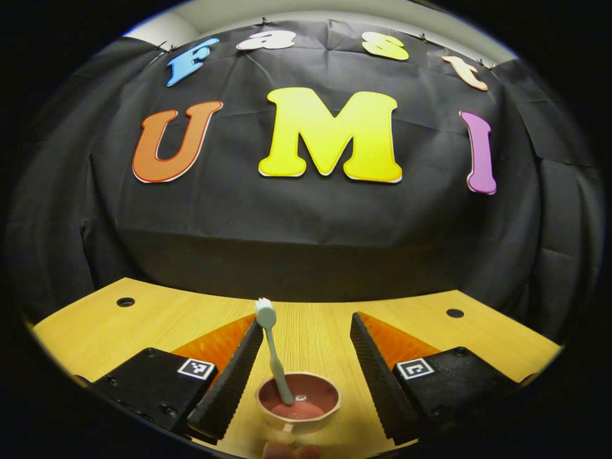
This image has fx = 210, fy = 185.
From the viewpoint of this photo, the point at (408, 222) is forty centimetres away.
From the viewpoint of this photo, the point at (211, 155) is thirty-nine centimetres away.
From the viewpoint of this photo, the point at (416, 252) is forty-one centimetres away.
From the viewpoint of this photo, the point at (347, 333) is thirty centimetres away.
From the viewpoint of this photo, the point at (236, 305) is thirty-eight centimetres away.
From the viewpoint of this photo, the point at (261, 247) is thirty-nine centimetres away.
